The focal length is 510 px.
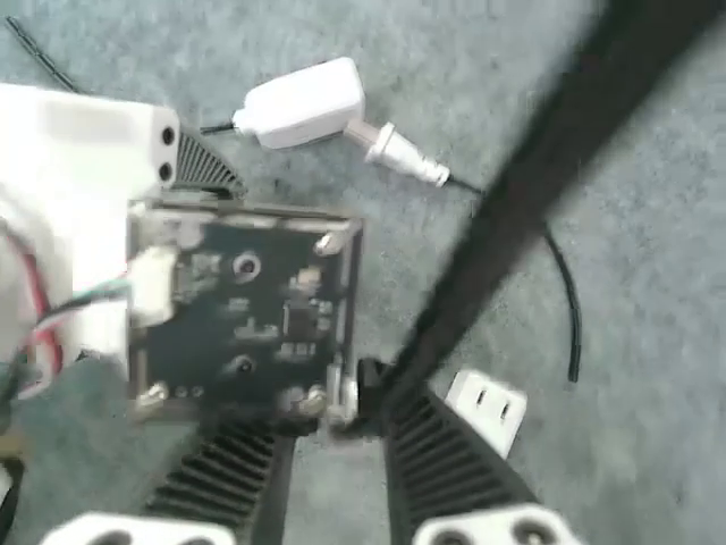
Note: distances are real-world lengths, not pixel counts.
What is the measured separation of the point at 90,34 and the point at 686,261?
11.91 inches

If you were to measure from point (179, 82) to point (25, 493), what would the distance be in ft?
0.626

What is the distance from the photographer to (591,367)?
0.243 m

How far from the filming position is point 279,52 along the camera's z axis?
242 mm

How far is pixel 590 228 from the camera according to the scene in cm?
24.9

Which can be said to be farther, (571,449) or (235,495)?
(571,449)

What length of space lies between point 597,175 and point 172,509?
239 millimetres

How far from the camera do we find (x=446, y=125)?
0.246 metres

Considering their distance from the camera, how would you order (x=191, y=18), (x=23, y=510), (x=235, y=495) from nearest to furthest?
(x=235, y=495) → (x=23, y=510) → (x=191, y=18)

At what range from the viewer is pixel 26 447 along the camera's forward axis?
0.709 feet

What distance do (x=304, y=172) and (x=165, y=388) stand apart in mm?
153

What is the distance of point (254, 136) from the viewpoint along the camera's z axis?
0.778 ft

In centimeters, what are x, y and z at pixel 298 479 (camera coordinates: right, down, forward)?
(-3.3, 9.1, 22.6)

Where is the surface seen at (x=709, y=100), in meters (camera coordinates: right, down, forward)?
(0.172, -0.088, 0.262)

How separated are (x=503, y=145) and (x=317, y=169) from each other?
9.1 cm

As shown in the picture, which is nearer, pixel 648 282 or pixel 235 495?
pixel 235 495

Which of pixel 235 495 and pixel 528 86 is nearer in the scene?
pixel 235 495

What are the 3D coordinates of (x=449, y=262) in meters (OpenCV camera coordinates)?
(0.036, -0.005, 0.241)

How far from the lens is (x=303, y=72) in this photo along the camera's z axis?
0.223 m

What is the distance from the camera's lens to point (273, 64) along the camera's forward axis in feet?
0.792

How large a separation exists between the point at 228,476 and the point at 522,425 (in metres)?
0.182

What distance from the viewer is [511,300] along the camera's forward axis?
242mm

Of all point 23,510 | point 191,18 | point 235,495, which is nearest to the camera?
point 235,495
